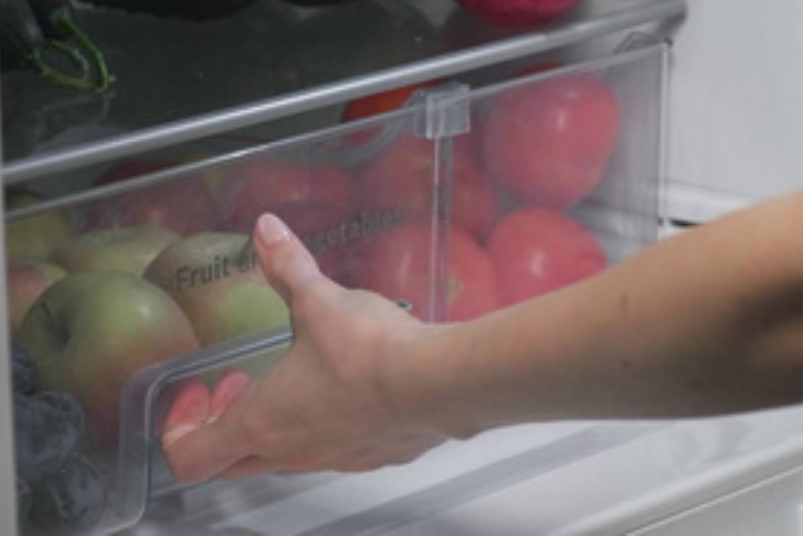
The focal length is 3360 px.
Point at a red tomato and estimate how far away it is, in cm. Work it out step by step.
Pixel: (415, 270)
Endpoints: (360, 250), (497, 291)
Span in the image = sqrt((497 - 360)^2 + (291 - 250)^2) = 143 px
True span: about 6.7 cm
Distance from the camera = focal length * true span / span in the image = 3360 * 6.7 / 143 = 157.4 cm
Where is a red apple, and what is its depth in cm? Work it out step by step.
Pixel: (102, 340)
Endpoints: (39, 372), (175, 302)
Span in the image = sqrt((175 - 39)^2 + (372 - 302)^2) = 153 px
True span: about 6.6 cm
Distance from the camera = focal length * true span / span in the image = 3360 * 6.6 / 153 = 144.9 cm
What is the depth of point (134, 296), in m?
1.465
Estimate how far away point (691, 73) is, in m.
1.695
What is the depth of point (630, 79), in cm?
168.1
